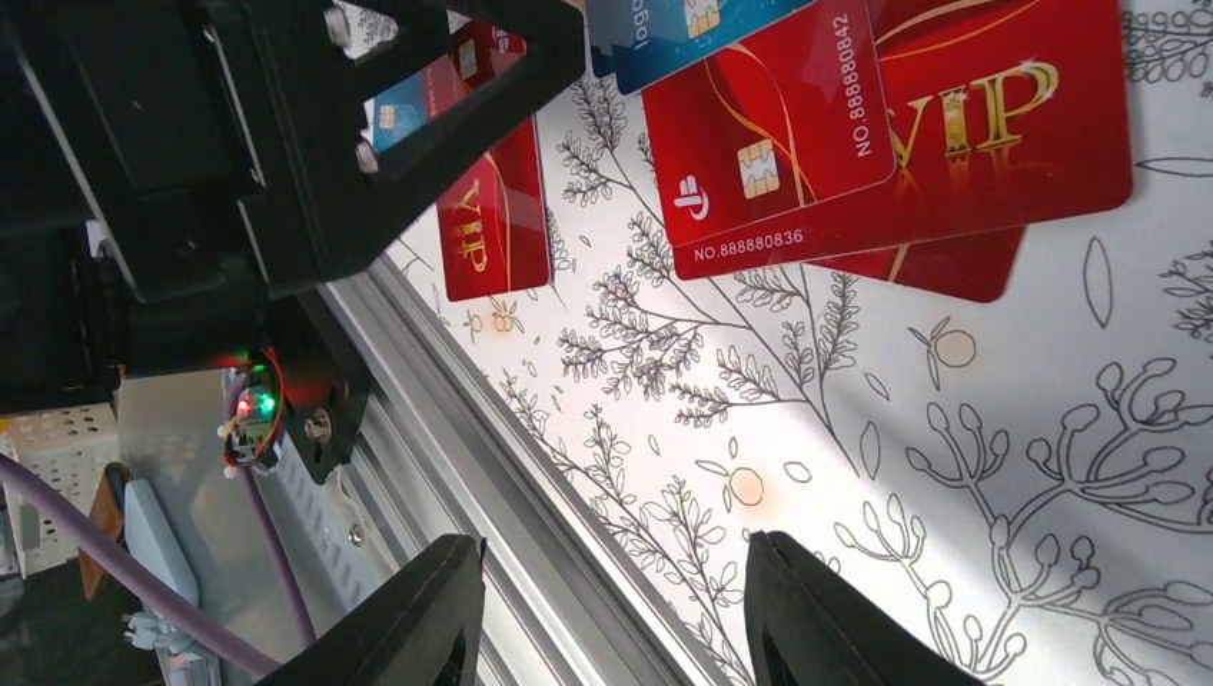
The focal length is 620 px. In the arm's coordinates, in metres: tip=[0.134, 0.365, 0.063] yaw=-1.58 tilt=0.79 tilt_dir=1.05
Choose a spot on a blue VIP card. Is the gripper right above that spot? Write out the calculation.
Blue VIP card: at (667, 32)
Spot straight below the gripper: (789, 483)
Offset right in the image ≈ -0.028 m
Offset up in the image ≈ 0.102 m
Image right, in the arm's axes = (cos(yaw), sin(yaw)) = (cos(-1.58), sin(-1.58)) = (-0.009, -1.000)
Image up, in the arm's axes = (-sin(yaw), cos(yaw)) = (1.000, -0.009)
Move = offset right × image right + offset up × image up = -0.028 × (-0.009, -1.000) + 0.102 × (1.000, -0.009) = (0.102, 0.027) m
Target = tip + move = (0.134, 0.365) + (0.102, 0.027) = (0.236, 0.392) m
Length of the move = √(0.102² + 0.027²) = 0.106 m
Lined up (within 0.02 m)? 0.106 ≥ 0.02, so no
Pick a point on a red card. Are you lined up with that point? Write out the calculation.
Red card: at (768, 120)
Spot straight below the gripper: (789, 483)
Offset right in the image ≈ -0.003 m
Offset up in the image ≈ 0.077 m
Image right, in the arm's axes = (cos(yaw), sin(yaw)) = (cos(-1.58), sin(-1.58)) = (-0.009, -1.000)
Image up, in the arm's axes = (-sin(yaw), cos(yaw)) = (1.000, -0.009)
Move = offset right × image right + offset up × image up = -0.003 × (-0.009, -1.000) + 0.077 × (1.000, -0.009) = (0.077, 0.002) m
Target = tip + move = (0.134, 0.365) + (0.077, 0.002) = (0.211, 0.367) m
Length of the move = √(0.077² + 0.002²) = 0.077 m
Lined up (within 0.02 m)? 0.077 ≥ 0.02, so no
